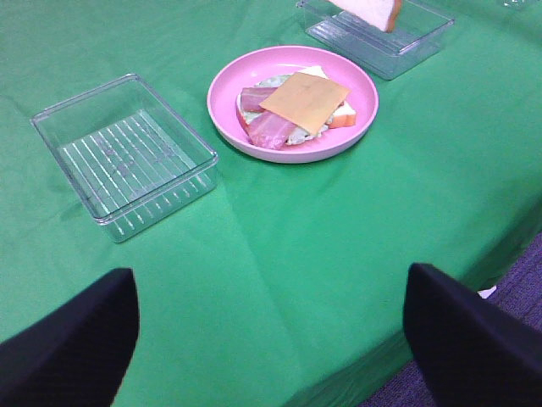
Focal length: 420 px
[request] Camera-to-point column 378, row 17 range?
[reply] I'd say 53.6 cm.
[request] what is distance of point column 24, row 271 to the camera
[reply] Point column 24, row 271 sits about 40.2 cm away.
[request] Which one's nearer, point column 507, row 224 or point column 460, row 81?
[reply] point column 507, row 224
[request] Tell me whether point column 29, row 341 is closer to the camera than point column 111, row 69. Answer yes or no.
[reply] Yes
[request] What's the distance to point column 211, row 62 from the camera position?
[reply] That's 62.3 cm.
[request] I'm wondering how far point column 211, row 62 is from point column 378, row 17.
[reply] Just about 24.4 cm.
